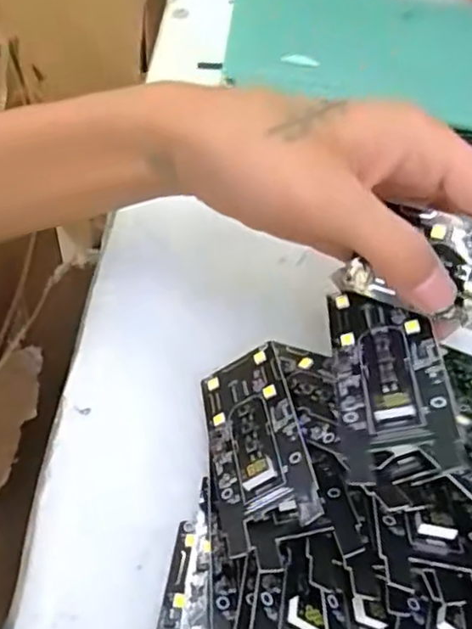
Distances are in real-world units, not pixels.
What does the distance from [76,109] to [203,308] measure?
0.359 ft

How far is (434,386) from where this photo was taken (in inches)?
9.03

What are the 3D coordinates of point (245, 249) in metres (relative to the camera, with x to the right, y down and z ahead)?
(0.005, -0.034, 0.352)

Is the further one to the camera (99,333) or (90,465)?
(99,333)

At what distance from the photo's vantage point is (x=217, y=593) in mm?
237

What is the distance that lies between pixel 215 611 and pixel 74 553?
64 mm

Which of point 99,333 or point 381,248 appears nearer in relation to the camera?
point 381,248

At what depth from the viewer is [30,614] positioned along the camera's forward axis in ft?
0.810

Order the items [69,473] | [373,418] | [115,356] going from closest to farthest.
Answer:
[373,418]
[69,473]
[115,356]

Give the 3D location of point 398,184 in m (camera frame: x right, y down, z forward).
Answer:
(0.061, -0.049, 0.258)

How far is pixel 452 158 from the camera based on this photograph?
0.807 ft

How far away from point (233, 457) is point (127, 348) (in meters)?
0.085

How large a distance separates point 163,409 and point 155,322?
4.6 centimetres

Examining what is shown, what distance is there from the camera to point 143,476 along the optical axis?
0.279 meters

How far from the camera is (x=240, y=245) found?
0.353 meters

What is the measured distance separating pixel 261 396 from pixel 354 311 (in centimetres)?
5.2

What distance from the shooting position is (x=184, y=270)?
1.109 feet

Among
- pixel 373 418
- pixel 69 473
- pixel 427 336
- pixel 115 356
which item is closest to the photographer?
pixel 373 418

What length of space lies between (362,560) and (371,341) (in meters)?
0.082

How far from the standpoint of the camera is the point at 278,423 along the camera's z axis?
0.842 ft

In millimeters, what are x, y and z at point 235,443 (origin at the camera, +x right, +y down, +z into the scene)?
(0, 51, 262)

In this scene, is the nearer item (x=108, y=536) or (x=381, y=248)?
(x=381, y=248)

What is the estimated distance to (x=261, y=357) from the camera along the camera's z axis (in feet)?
0.958
